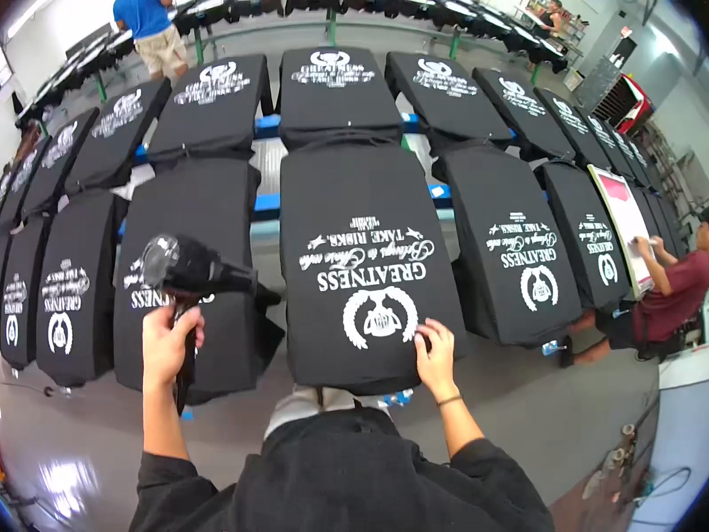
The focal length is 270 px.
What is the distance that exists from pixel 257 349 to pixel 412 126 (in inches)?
36.38

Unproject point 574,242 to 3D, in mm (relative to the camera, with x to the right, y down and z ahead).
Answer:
(828, -89, 777)

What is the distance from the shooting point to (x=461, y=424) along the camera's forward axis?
0.412 metres

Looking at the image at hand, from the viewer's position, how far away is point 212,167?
0.690m

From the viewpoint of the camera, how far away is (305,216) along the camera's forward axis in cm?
66.3

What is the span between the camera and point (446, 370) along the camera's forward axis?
0.485 m

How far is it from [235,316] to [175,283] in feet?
1.062

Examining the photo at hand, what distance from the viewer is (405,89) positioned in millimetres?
973

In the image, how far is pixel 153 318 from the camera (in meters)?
0.286

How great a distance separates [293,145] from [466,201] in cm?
54.6

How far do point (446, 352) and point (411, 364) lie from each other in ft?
0.370

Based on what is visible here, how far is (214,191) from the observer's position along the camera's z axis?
661 millimetres

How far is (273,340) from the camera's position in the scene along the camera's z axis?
700 millimetres

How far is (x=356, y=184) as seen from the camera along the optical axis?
695 mm

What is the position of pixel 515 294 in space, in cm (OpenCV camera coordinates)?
(45.3, 7.8, 67.0)

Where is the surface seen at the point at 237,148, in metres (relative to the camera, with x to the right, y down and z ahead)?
(-0.358, -0.363, 0.729)
